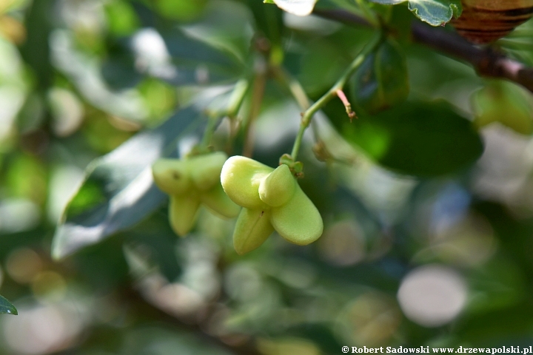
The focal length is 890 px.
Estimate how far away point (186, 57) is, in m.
0.170
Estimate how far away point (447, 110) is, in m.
0.145
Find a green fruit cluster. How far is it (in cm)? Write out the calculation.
Pixel: (268, 204)
Edges: (223, 166), (313, 241)
Apparent span = √((313 - 223)² + (241 - 166)²) = 117 px
Actual span ≈ 1.5 cm
Depth = focal length · actual span / apparent span = 890 · 1.5 / 117 = 11.4 cm
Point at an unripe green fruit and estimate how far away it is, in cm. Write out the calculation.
Pixel: (193, 188)
Edges: (163, 159), (226, 217)
Apparent span = √((226 - 163)² + (217 - 159)²) = 86 px
Actual span ≈ 1.2 cm
Depth = focal length · actual span / apparent span = 890 · 1.2 / 86 = 12.4 cm
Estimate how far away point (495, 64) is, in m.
0.126
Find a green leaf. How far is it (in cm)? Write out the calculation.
Pixel: (120, 186)
Edges: (55, 257), (194, 108)
Apparent span = √((194 - 55)² + (257 - 108)²) = 204 px
Actual span ≈ 3.1 cm
Depth = focal length · actual span / apparent span = 890 · 3.1 / 204 = 13.5 cm
